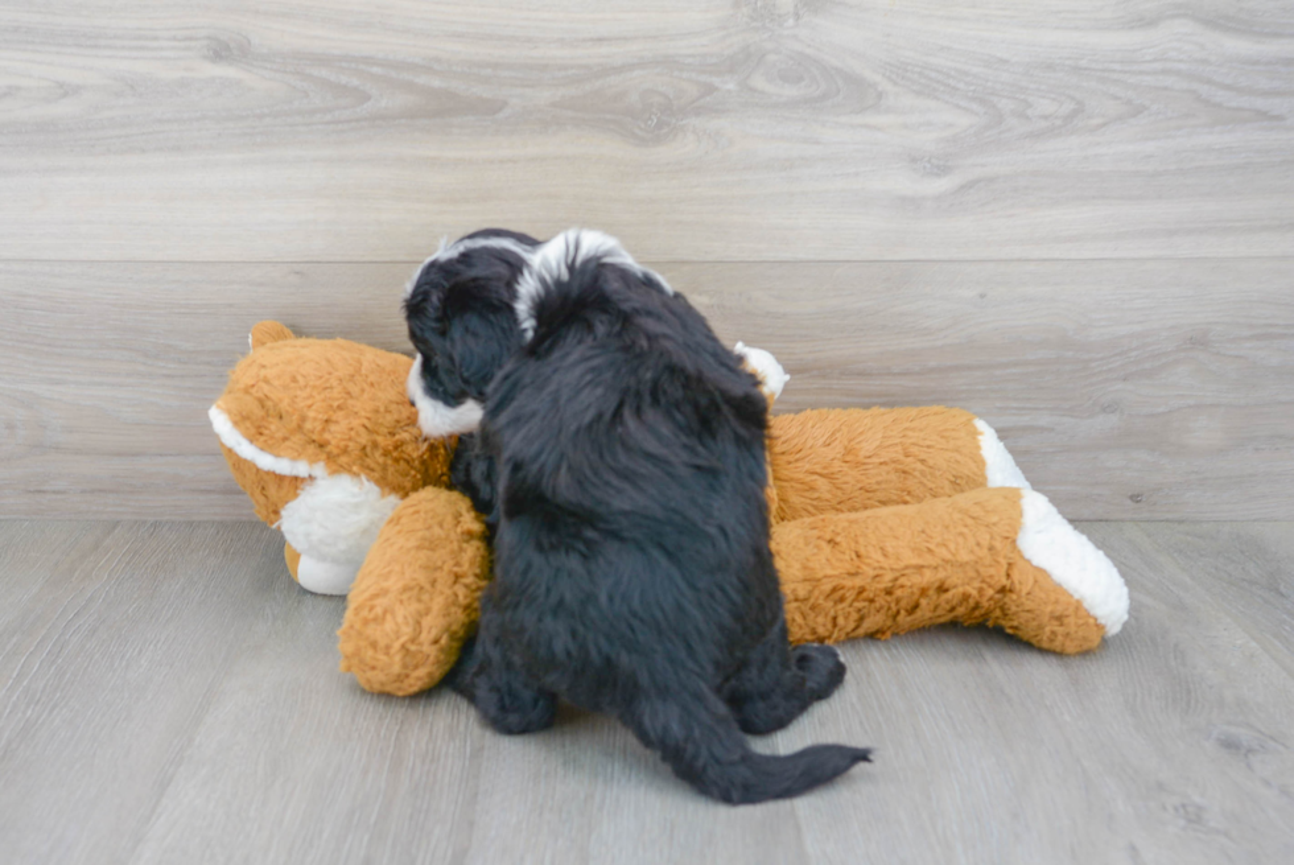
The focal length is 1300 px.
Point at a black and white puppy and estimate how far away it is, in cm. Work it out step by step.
Pixel: (615, 507)
Edges: (497, 234), (746, 800)
Span in the image = √((746 - 497)² + (800 - 234)²) = 618 px
True span ≈ 29.8 cm
Distance from the camera = focal length · true span / span in the image = 1300 · 29.8 / 618 = 62.7 cm
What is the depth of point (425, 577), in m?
0.70
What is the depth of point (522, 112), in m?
0.81
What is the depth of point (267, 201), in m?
0.82
